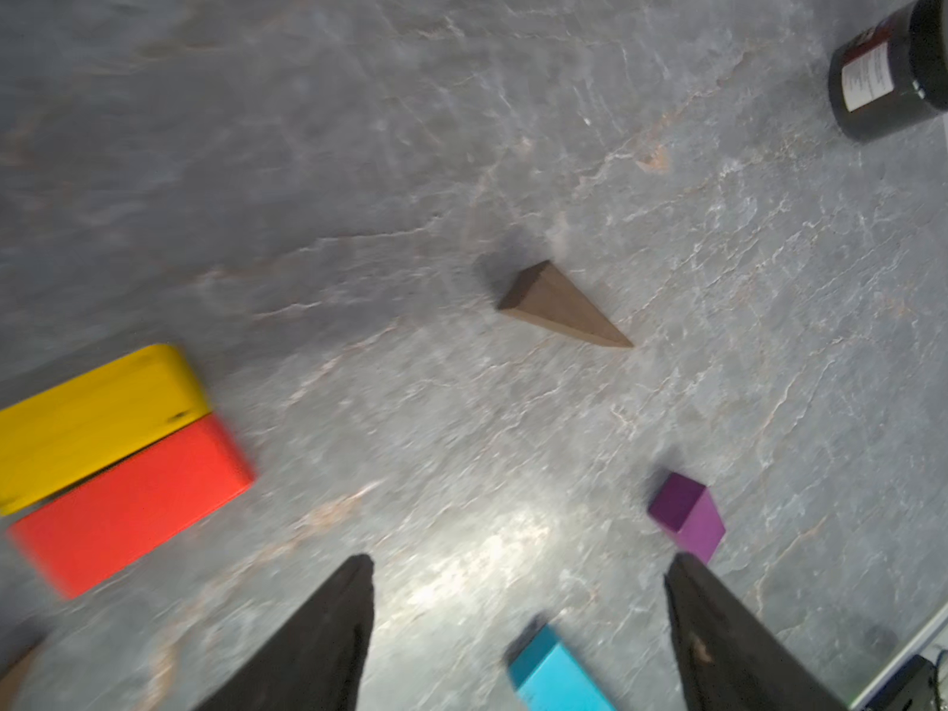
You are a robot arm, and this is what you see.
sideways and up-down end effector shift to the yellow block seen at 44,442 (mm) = 154 left / 4 up
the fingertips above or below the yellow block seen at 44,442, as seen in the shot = below
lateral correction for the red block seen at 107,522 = left
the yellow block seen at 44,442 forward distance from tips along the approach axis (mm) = 41
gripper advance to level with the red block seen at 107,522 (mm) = 35
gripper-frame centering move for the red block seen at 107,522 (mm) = 139 left / 23 down
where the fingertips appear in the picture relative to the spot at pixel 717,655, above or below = above
